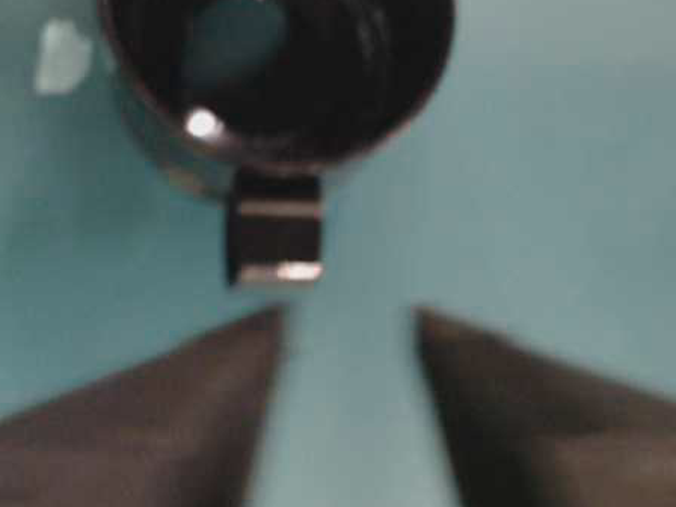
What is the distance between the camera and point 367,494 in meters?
0.24

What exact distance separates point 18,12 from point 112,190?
5.0 centimetres

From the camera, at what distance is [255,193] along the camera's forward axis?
0.19 m

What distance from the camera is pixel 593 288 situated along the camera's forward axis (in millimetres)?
261

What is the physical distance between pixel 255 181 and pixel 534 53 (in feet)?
0.37

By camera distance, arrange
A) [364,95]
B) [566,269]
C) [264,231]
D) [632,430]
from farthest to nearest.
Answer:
1. [566,269]
2. [364,95]
3. [264,231]
4. [632,430]

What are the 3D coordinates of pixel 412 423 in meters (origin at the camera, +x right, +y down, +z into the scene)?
(0.019, 0.044, 0.246)

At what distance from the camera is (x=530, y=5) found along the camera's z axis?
0.880ft

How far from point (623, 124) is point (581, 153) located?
0.62 inches

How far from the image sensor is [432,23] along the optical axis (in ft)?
0.67

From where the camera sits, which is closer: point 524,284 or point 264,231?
point 264,231

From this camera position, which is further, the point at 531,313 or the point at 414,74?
the point at 531,313

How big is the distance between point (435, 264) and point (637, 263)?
58mm

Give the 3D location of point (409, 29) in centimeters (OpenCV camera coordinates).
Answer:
(1.6, -5.0, 21.7)

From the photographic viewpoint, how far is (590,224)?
0.26 m

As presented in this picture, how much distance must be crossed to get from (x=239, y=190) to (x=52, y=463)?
101mm

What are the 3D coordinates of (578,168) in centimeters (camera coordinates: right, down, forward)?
(6.7, -2.4, 26.5)

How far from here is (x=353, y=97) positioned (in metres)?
0.24

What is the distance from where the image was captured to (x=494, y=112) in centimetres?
26.2

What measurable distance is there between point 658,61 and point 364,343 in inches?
4.67

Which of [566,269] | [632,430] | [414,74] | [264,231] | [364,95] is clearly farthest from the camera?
[566,269]

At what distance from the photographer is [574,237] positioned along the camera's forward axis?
26.2 cm
